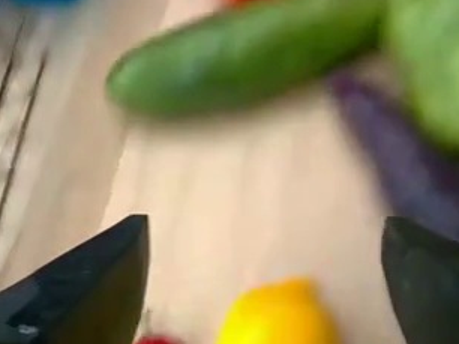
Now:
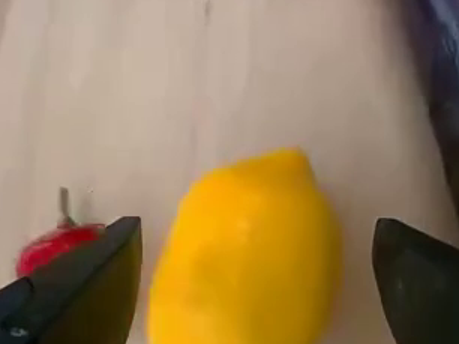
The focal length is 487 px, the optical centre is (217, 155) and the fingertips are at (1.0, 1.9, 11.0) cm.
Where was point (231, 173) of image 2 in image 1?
[262, 292]
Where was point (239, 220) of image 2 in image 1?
[266, 324]
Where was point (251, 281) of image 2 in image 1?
out of view
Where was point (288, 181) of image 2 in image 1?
[302, 297]
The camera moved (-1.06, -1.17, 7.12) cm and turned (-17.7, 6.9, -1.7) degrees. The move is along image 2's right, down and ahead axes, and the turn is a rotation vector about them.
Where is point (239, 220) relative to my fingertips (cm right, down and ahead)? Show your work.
In image 1: (266, 324)
Lens distortion: small
With the camera's turn undone = (266, 324) rotated by (17.7, -6.9, 1.7) degrees = (203, 167)
Parallax in y = 167 - 220 = -53 px
Pixels from centre = 167 - 155 = 12 px
Depth = (focal length * move down - pixels from centre * move ahead) / parallax = (487 * (-1.17) - 12 * 7.12) / (-53) = (-569.79 - 85.44) / (-53) = -655.23 / (-53) = 12.4 cm
Right of the camera = (x - centre x) * depth / focal length = (239 - 217) * 12.4 / 487 = 0.6 cm
Down from the camera = (y - centre y) * depth / focal length = (220 - 155) * 12.4 / 487 = 1.7 cm
Offset = (right, down, depth) - fingertips = (0.6, 1.7, 12.4) - (1.0, 1.9, 11.0) = (-0.4, -0.2, 1.4) cm
Is that point where the fingertips would close? maybe
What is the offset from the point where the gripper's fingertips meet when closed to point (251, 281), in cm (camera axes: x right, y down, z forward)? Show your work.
In image 1: out of view, so can't triangulate
Depth: about 12.7 cm
Right of the camera = (x - centre x) * depth / focal length = (251 - 217) * 12.7 / 487 = 0.9 cm
Down from the camera = (y - centre y) * depth / focal length = (281 - 155) * 12.7 / 487 = 3.3 cm
Offset = (right, down, depth) - fingertips = (0.9, 3.3, 12.7) - (1.0, 1.9, 11.0) = (-0.1, 1.4, 1.7) cm
Is that point where the fingertips would close? no
